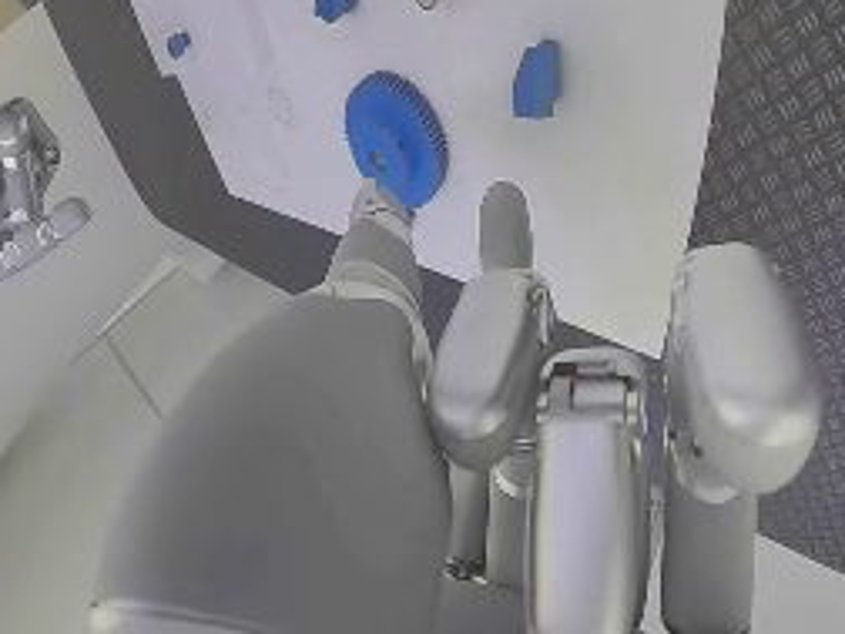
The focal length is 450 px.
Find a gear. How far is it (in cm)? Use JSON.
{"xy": [393, 132], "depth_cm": 21.3}
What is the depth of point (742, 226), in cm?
15.0
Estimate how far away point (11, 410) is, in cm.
115.9
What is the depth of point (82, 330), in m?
1.390
